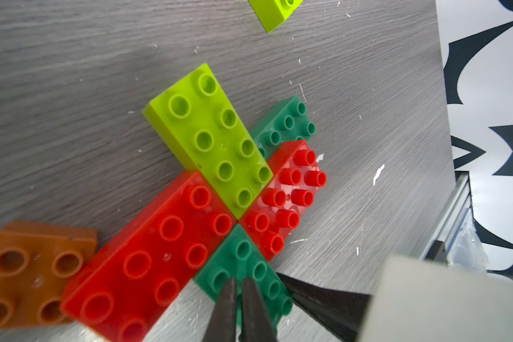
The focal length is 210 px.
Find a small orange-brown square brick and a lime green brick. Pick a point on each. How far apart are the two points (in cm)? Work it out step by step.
Small orange-brown square brick: at (36, 255), depth ≈ 8.1 cm
Lime green brick: at (192, 115), depth ≈ 8.8 cm
Offset across the image ≈ 7.8 cm
Depth offset = 8.8 - 8.1 = 0.7 cm
Straight-line distance = √(offset across the image² + depth offset²) = √(7.8² + 0.7²) = 7.8 cm
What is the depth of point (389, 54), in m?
0.272
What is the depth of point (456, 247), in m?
0.409
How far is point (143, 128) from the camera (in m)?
0.116
